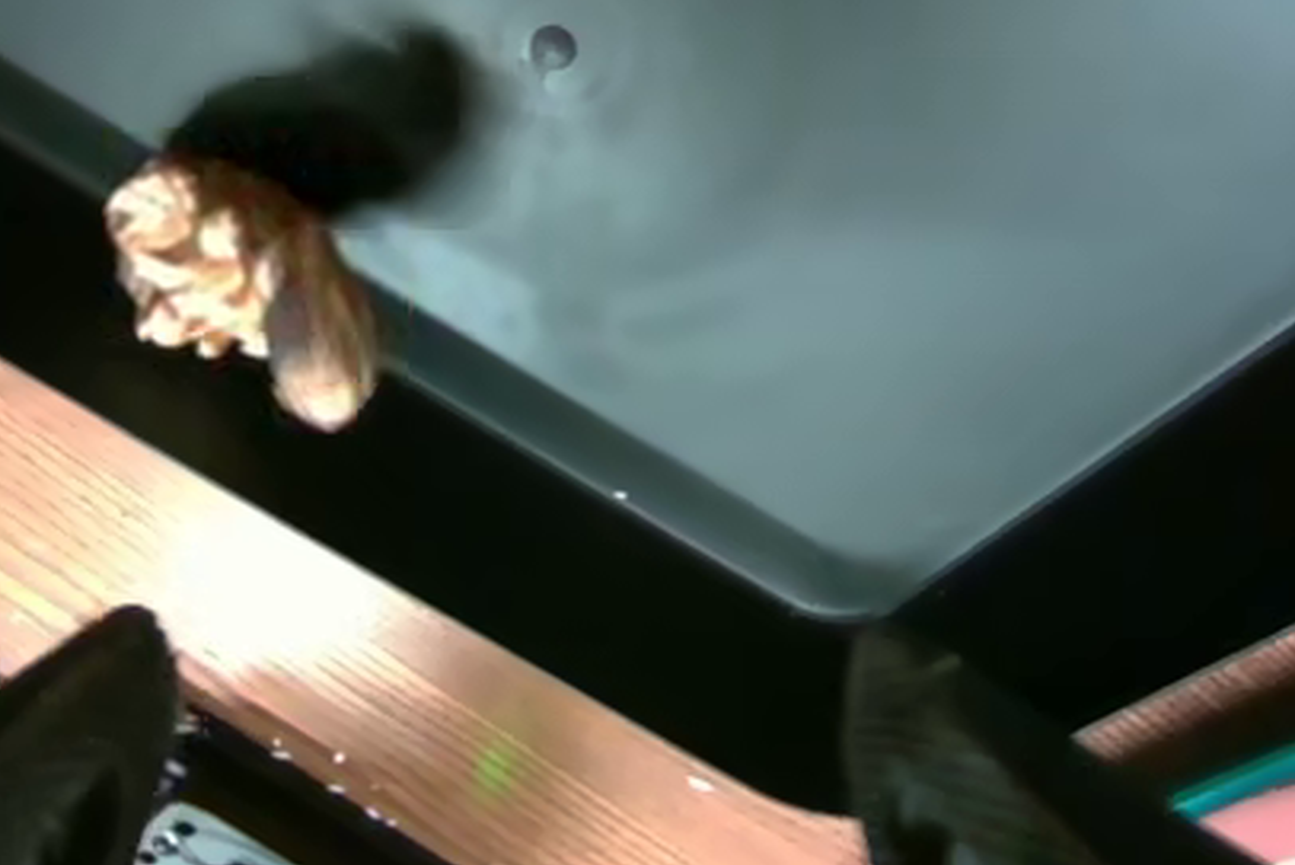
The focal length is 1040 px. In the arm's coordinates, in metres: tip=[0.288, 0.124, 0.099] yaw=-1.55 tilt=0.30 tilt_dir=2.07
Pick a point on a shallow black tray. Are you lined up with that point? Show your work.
Shallow black tray: pixel (862, 100)
Spot straight below the gripper: (673, 163)
Error right in the picture ~ 0.028 m
Error up in the picture ~ 0.015 m
Picture right, in the arm's axes = (cos(yaw), sin(yaw)) = (cos(-1.55), sin(-1.55)) = (0.021, -1.000)
Picture up, in the arm's axes = (-sin(yaw), cos(yaw)) = (1.000, 0.021)
Move = error right * picture right + error up * picture up = 0.028 * (0.021, -1.000) + 0.015 * (1.000, 0.021) = (0.016, -0.028) m
Target = tip + move = (0.288, 0.124) + (0.016, -0.028) = (0.304, 0.096) m
Length of the move = sqrt(0.016**2 + (-0.028)**2) = 0.032 m
Lined up (within 0.02 m)? 0.032 >= 0.02, so no
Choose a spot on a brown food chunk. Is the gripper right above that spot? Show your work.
Brown food chunk: pixel (240, 292)
Spot straight below the gripper: (673, 163)
Error right in the picture ~ -0.066 m
Error up in the picture ~ -0.016 m
Picture right, in the arm's axes = (cos(yaw), sin(yaw)) = (cos(-1.55), sin(-1.55)) = (0.021, -1.000)
Picture up, in the arm's axes = (-sin(yaw), cos(yaw)) = (1.000, 0.021)
Move = error right * picture right + error up * picture up = -0.066 * (0.021, -1.000) + (-0.016) * (1.000, 0.021) = (-0.017, 0.066) m
Target = tip + move = (0.288, 0.124) + (-0.017, 0.066) = (0.271, 0.190) m
Length of the move = sqrt((-0.017)**2 + 0.066**2) = 0.068 m
Lined up (within 0.02 m)? 0.068 >= 0.02, so no
